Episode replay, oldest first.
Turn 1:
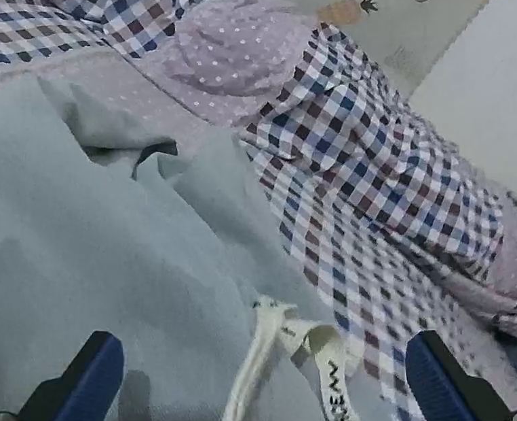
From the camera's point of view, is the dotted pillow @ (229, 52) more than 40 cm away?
Yes.
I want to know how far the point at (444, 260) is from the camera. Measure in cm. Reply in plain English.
By my estimate, the point at (444, 260) is 87.5 cm from the camera.
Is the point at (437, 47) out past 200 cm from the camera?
No.
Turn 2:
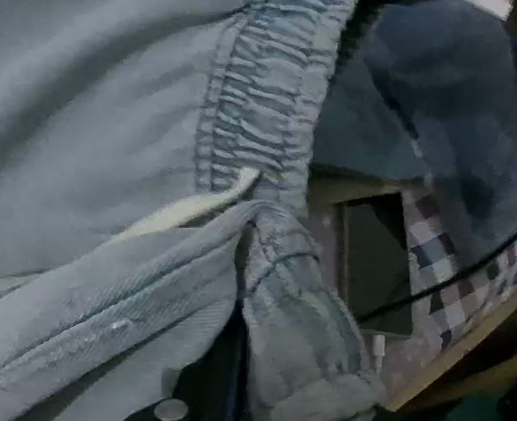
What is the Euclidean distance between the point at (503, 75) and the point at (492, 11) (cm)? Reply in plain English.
The Euclidean distance from the point at (503, 75) to the point at (492, 11) measures 10.9 cm.
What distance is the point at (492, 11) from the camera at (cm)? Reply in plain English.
The depth of the point at (492, 11) is 43.7 cm.
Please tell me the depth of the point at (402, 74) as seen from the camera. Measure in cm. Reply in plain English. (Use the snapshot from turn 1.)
The point at (402, 74) sits 121.7 cm from the camera.
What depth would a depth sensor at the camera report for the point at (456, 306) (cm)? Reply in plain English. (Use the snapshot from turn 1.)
From where the picture was taken, the point at (456, 306) is about 93.3 cm away.
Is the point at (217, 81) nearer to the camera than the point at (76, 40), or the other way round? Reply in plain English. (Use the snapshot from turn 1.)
Checking the point at (76, 40) against the point at (217, 81), the one with less depth is the point at (76, 40).
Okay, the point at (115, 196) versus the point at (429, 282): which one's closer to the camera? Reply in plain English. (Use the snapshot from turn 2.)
Comparing the point at (115, 196) and the point at (429, 282), the smaller distance from the camera belongs to the point at (115, 196).
